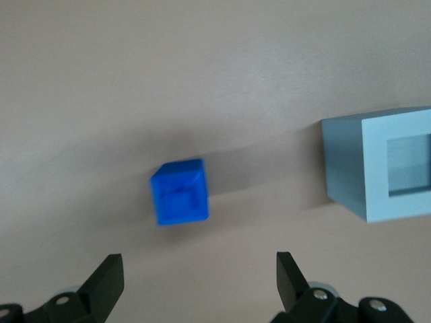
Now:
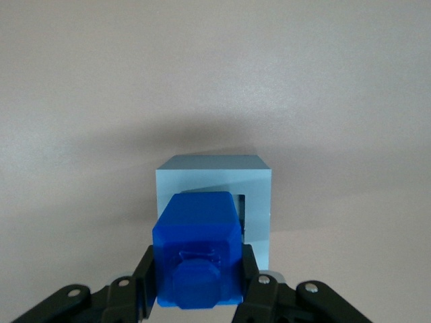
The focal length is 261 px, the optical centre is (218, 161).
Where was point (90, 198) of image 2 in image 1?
[240, 170]
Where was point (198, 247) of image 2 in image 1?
moved
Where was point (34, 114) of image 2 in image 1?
[183, 90]
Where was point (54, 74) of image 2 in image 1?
[203, 48]
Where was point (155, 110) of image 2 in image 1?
[303, 76]
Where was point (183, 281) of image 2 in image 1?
moved
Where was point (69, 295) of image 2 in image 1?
on the gripper
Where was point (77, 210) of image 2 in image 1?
[227, 183]
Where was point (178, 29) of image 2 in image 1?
out of view
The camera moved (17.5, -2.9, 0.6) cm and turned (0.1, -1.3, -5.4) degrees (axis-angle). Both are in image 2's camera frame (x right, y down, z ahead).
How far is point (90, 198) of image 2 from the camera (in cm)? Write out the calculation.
In image 1: (240, 170)
Lens distortion: small
Corrected for the turn = (240, 170) rotated by (-0.1, 1.3, 5.4) degrees = (245, 173)
Disparity in x = 245 - 90 = 155 px
Pixels from centre = 245 - 218 = 27 px
Depth = (focal length · move right - pixels from centre · move ahead) / disparity = (261 · 17.5 - 27 · 0.6) / 155 = (4567.5 - 16.2) / 155 = 4551.3 / 155 = 29.4 cm
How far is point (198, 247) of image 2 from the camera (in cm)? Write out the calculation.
In image 1: it moved, so can't triangulate
Depth ≈ 13.1 cm
